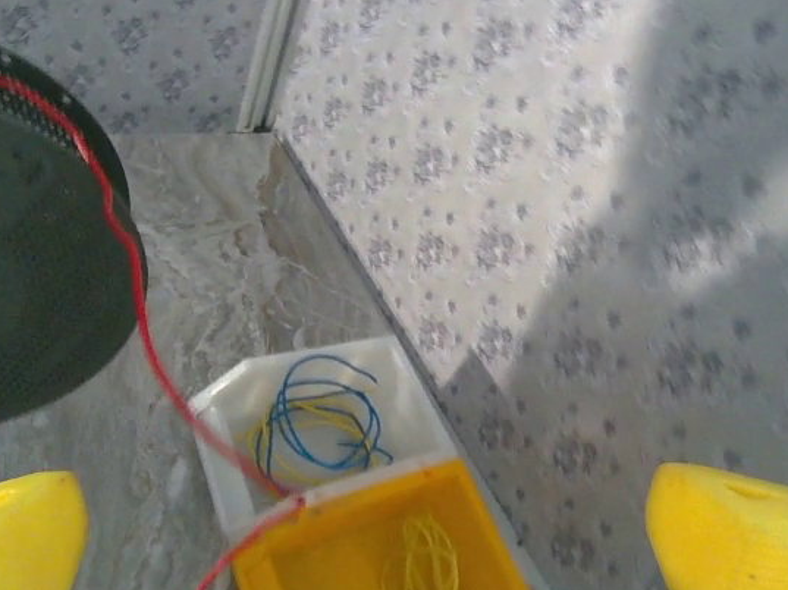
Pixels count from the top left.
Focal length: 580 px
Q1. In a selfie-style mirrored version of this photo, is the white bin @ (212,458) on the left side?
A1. No.

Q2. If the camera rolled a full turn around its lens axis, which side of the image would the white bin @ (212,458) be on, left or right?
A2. Left.

